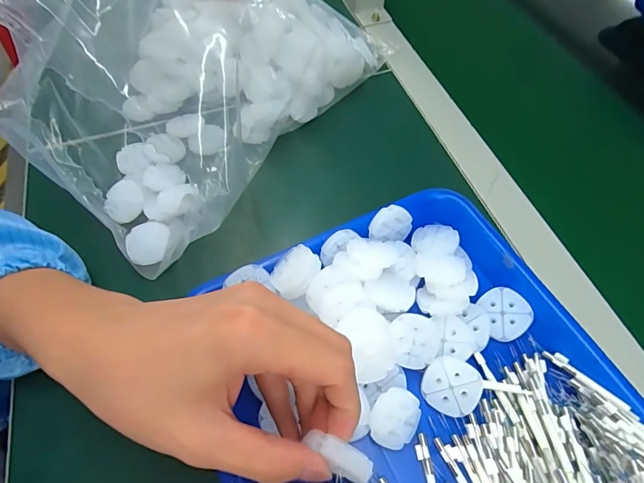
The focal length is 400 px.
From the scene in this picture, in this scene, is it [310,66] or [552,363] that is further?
[310,66]

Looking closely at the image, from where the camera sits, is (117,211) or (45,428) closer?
(45,428)

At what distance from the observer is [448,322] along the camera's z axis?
27.5 centimetres

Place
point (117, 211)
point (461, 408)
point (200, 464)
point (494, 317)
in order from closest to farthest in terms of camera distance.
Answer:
point (200, 464)
point (461, 408)
point (494, 317)
point (117, 211)

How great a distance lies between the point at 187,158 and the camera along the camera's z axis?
0.381 metres

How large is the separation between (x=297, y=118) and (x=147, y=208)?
0.165 metres

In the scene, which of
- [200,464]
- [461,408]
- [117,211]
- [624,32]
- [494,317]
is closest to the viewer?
[200,464]

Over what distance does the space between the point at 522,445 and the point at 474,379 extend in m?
0.046

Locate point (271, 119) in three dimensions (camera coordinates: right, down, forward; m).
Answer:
(-0.048, -0.117, 0.384)

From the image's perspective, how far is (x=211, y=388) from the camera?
16.6 centimetres

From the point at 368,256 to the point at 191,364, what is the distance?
6.09 inches

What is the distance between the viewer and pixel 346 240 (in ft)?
0.982

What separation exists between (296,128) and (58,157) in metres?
0.207

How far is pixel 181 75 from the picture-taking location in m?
0.414

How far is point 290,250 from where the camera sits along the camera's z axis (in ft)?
0.950

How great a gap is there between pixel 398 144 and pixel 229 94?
188 millimetres

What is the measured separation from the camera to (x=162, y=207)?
1.114 ft

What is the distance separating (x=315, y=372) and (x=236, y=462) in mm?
54

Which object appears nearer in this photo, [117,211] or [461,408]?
[461,408]

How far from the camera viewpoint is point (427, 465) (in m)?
0.247

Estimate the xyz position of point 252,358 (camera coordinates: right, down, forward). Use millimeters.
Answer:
(-29, 48, 164)

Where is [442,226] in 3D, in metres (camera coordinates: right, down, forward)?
(0.096, -0.012, 0.324)

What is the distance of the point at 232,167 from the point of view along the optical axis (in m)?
0.376
